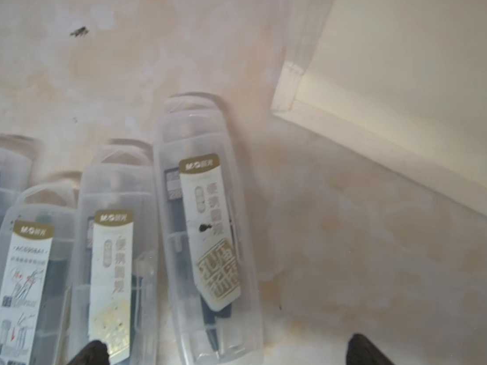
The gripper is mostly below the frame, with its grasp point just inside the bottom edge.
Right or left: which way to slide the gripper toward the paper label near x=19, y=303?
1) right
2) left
2) left
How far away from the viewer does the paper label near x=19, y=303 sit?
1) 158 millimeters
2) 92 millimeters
1) 158 millimeters
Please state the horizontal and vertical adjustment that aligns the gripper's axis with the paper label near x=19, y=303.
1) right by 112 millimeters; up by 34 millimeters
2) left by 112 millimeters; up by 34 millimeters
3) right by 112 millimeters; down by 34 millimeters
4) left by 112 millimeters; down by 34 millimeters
4) left by 112 millimeters; down by 34 millimeters
